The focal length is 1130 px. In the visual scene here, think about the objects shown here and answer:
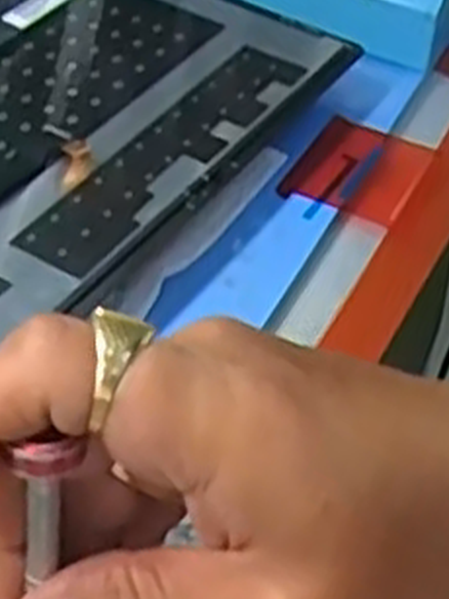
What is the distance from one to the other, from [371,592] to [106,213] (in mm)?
217

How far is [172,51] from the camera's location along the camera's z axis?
1.616 ft

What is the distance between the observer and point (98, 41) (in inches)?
19.68

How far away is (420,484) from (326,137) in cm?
29.8

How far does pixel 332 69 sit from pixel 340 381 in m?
0.288

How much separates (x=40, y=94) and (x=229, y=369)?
27.2 centimetres

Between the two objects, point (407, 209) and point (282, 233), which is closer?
point (282, 233)

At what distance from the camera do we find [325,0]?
0.539 m

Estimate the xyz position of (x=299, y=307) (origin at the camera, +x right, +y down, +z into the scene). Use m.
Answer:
(0.031, 0.003, 0.463)

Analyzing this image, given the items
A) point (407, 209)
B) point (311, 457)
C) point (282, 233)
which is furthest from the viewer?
point (407, 209)

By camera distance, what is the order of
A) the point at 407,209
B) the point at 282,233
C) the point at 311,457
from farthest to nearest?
the point at 407,209
the point at 282,233
the point at 311,457

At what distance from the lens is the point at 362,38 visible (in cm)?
54.0

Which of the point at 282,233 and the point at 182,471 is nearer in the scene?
the point at 182,471

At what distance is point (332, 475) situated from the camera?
225mm

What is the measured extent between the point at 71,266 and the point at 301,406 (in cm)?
18.2

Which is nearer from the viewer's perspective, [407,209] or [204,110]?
[204,110]

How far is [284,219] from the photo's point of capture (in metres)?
0.462

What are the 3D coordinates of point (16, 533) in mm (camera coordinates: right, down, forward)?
(-47, 53, 254)

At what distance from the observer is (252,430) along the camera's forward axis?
222 millimetres

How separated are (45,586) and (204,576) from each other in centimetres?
3.7

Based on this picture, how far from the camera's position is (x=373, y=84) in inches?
21.52

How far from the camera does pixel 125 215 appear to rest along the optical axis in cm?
41.5

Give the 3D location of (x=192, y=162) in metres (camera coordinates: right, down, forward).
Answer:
(-0.012, -0.053, 0.436)
